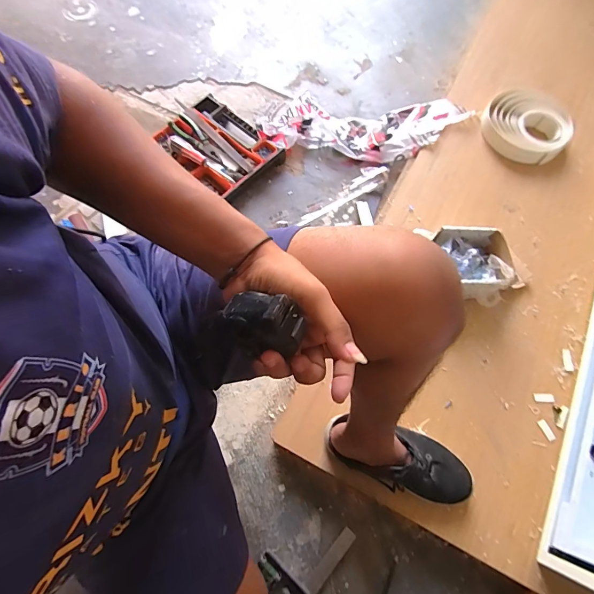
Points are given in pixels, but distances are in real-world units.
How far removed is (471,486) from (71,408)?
688mm

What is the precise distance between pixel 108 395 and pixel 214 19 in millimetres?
1419

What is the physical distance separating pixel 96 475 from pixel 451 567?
2.361ft

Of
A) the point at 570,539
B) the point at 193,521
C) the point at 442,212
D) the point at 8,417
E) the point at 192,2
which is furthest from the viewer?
the point at 192,2

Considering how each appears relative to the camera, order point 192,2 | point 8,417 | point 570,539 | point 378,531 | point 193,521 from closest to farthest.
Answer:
point 8,417, point 193,521, point 570,539, point 378,531, point 192,2

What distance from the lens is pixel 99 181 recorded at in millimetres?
287

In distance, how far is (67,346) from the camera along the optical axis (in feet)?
0.589

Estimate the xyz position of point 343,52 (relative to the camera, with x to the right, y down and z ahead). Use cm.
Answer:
(15.0, -79.3, 118.4)

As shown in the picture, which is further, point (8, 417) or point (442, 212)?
point (442, 212)

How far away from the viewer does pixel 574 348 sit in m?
0.768

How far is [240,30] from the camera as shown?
3.898 ft

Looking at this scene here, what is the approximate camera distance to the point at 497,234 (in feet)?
2.523

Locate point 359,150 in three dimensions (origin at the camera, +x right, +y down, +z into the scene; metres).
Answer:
(0.171, -0.399, 0.992)

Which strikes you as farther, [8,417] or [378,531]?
[378,531]

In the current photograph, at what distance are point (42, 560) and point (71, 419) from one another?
0.395 ft

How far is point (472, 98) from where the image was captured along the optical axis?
1065mm

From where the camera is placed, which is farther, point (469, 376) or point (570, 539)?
point (469, 376)

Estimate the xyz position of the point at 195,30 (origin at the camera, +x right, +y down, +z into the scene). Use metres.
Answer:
(-0.331, -0.873, 1.199)

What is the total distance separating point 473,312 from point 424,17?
111.8 centimetres

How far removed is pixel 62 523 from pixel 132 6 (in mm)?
1549

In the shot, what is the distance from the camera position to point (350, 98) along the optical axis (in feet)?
3.629

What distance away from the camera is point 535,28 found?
119.2 centimetres

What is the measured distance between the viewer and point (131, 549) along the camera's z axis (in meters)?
0.442
